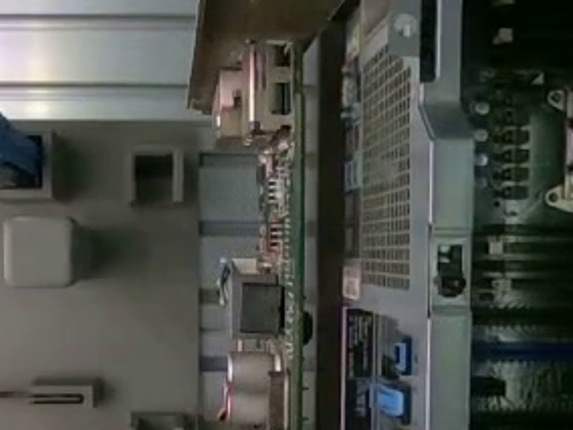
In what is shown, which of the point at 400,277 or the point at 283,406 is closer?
the point at 283,406

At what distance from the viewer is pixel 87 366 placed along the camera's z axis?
17.71 inches

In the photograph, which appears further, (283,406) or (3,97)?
(3,97)

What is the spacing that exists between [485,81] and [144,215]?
208mm

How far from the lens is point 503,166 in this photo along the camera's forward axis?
471 mm

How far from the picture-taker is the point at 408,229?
1.114ft

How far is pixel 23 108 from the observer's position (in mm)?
458

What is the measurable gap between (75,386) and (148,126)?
0.508 ft

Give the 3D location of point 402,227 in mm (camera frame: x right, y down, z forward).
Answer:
(48, 6, 346)

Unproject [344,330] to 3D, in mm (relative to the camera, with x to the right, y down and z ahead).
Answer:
(32, 66, 459)

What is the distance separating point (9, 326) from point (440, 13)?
11.30 inches

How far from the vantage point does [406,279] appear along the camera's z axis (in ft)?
1.11

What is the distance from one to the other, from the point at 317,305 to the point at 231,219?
0.07 meters

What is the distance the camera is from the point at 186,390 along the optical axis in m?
0.46

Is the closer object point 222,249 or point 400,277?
point 400,277

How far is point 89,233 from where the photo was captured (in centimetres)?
45.4

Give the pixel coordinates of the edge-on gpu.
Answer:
(295, 198)

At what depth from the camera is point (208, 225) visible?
469 millimetres
